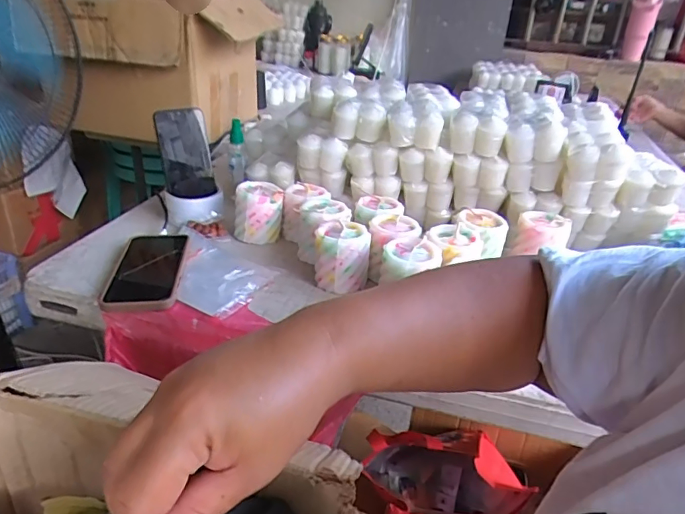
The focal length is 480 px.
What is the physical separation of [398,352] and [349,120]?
0.498 m

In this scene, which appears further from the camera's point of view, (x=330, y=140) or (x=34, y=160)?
(x=34, y=160)

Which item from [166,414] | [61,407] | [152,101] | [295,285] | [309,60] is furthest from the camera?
[309,60]

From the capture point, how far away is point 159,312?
0.549 m

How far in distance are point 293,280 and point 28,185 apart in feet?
4.289

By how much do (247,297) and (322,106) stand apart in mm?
386

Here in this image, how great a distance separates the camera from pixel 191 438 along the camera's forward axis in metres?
0.192

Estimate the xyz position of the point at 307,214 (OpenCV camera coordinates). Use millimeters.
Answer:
(-46, -57, 642)

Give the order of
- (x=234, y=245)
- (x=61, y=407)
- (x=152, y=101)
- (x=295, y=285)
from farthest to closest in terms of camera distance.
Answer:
(x=152, y=101), (x=234, y=245), (x=295, y=285), (x=61, y=407)

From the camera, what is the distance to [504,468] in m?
0.885

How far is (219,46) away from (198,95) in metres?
0.125

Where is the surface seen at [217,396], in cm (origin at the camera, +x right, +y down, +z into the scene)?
(-5.2, 5.8, 20.0)

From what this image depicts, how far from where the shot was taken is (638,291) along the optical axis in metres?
0.267

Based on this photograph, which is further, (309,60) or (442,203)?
(309,60)

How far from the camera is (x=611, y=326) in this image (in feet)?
0.878

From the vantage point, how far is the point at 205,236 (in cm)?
69.2

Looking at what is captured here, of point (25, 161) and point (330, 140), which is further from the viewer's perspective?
point (25, 161)

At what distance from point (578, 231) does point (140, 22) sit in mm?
885

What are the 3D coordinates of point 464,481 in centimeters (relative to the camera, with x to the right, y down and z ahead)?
(23.4, 43.2, 92.5)

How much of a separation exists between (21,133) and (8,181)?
16.5 cm

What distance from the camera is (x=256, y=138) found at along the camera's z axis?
0.875 meters

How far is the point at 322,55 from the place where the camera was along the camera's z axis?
200.4cm

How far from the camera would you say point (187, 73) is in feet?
3.304
